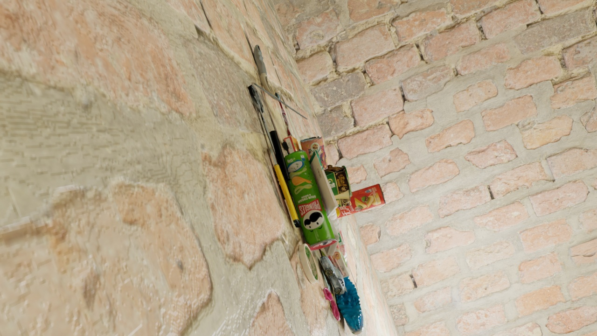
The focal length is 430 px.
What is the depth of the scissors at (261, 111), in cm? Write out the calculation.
Edge pixels: (251, 84), (274, 153)
Physical span across the line of sight: about 17.4 cm
Span in the image = sqrt((274 - 251)^2 + (153 - 84)^2) = 73 px
Distance from the camera = focal length * physical span / span in the image = 430 * 17.4 / 73 = 102.5 cm
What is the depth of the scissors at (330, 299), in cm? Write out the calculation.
Edge pixels: (322, 274), (340, 317)
Physical span across the line of sight: about 11.2 cm
Span in the image = sqrt((340 - 322)^2 + (317 - 274)^2) = 47 px
Distance from the camera = focal length * physical span / span in the image = 430 * 11.2 / 47 = 102.5 cm
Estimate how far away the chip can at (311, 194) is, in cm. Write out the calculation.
Edge pixels: (291, 153), (324, 247)
Physical span across the line of sight: about 24.1 cm
Span in the image = sqrt((324 - 291)^2 + (247 - 153)^2) = 100 px
Distance from the camera = focal length * physical span / span in the image = 430 * 24.1 / 100 = 103.6 cm
